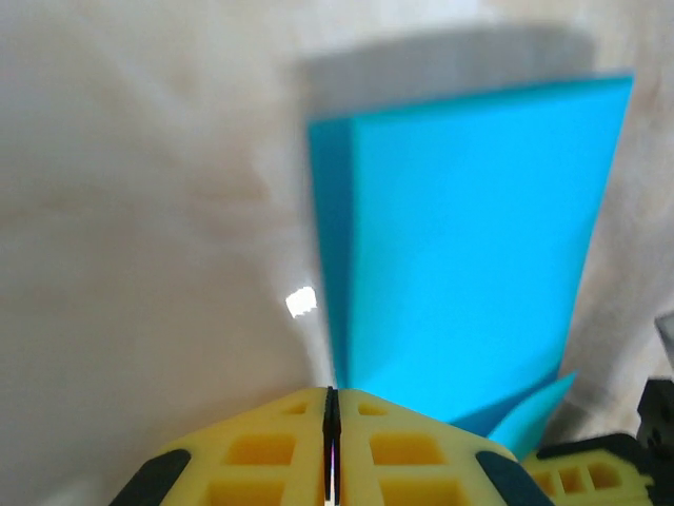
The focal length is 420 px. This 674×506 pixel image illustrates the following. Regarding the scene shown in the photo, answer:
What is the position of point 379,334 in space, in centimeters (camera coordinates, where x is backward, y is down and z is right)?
(-9.6, 1.8, 1.1)

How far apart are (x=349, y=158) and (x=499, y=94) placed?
0.047 m

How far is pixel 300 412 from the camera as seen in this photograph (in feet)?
0.261

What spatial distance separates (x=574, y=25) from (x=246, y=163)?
0.328ft

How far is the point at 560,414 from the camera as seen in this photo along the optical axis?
0.192 m

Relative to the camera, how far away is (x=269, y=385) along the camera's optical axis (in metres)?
0.091

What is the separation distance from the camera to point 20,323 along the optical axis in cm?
6.1

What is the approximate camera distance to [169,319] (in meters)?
0.074

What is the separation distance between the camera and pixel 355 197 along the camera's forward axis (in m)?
0.079

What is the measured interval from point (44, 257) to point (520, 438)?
17.8 centimetres

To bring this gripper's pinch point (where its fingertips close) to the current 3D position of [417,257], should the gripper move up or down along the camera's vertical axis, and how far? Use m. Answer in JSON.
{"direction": "up", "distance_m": 0.034}

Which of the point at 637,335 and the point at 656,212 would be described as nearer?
the point at 656,212

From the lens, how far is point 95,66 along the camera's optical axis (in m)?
0.057

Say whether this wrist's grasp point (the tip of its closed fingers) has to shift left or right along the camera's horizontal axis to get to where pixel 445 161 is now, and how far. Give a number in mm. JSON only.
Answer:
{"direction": "right", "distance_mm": 23}

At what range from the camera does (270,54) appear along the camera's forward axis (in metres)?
0.069

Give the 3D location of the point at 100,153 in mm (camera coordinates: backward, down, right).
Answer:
(-60, -15, -34)

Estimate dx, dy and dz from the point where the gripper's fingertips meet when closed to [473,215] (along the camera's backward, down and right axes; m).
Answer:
(-0.002, -0.044, 0.032)

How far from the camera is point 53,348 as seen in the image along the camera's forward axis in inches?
2.55

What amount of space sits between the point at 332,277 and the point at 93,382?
0.158ft

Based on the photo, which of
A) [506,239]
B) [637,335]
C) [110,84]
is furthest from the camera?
[637,335]

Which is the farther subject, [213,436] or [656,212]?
[656,212]

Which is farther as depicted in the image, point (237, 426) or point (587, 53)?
point (587, 53)

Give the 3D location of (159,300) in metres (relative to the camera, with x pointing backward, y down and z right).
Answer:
(-0.072, 0.008, -0.030)

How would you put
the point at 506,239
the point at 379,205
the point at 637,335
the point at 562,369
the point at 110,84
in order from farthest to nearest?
1. the point at 637,335
2. the point at 562,369
3. the point at 506,239
4. the point at 379,205
5. the point at 110,84

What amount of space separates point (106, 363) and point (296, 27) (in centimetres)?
6.6

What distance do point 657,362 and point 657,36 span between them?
206mm

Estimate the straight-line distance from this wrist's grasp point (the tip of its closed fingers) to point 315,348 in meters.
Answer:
0.014
